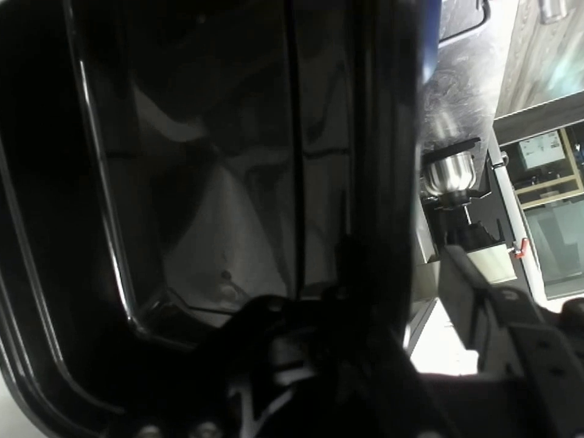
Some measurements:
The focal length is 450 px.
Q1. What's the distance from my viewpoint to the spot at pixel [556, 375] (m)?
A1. About 0.083 meters

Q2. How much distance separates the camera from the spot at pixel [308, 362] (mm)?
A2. About 96 millimeters

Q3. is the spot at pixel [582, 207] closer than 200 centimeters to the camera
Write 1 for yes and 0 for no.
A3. 0

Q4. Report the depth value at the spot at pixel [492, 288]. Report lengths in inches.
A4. About 5.2 inches

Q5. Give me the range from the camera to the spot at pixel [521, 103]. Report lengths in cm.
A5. About 415.4 centimeters

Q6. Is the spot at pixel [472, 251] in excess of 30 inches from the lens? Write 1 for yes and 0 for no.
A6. 1

